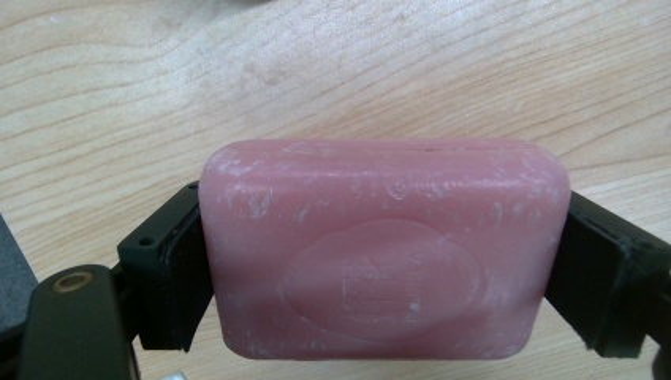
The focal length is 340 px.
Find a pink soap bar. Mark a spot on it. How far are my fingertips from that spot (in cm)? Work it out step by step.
Where the fingertips would meet: at (366, 196), depth ≈ 11.2 cm
Pink soap bar: at (383, 241), depth ≈ 7.1 cm
Ahead = object depth - fingertip depth = 7.1 - 11.2 = -4.1 cm
Right of the fingertips ≈ 0.0 cm
Down from the fingertips ≈ 0.9 cm
Total distance = √(ahead² + right² + down²) = √((-4.1)² + 0.0² + 0.9²) = 4.2 cm
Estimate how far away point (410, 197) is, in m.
0.068
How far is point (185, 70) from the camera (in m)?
0.128
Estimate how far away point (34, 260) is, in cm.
14.5
